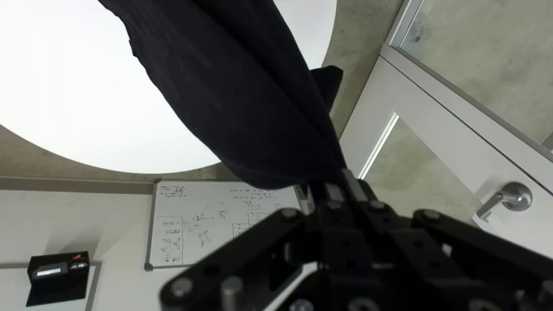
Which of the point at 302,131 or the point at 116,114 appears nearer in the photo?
the point at 302,131

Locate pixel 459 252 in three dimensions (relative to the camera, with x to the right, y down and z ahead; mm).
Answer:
(63, 33, 110)

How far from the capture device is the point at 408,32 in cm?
156.8

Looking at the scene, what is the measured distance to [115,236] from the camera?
1615 mm

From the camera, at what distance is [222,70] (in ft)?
0.522

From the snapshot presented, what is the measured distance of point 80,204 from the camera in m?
1.721

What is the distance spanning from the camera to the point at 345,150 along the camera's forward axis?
6.148 ft

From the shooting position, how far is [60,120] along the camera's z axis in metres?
0.804

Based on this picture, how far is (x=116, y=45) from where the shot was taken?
72.1cm

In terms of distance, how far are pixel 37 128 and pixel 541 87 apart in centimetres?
258.1

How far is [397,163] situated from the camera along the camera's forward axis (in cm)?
215.5

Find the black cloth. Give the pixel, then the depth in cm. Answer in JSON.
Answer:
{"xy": [242, 95], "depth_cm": 16.0}

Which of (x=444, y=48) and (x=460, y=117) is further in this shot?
(x=444, y=48)

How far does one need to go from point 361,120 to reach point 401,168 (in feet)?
2.148

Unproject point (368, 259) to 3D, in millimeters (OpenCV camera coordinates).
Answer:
(27, 30, 92)

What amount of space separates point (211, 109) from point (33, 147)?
1980mm

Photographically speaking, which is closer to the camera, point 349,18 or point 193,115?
point 193,115

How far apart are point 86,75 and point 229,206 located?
131.6 cm
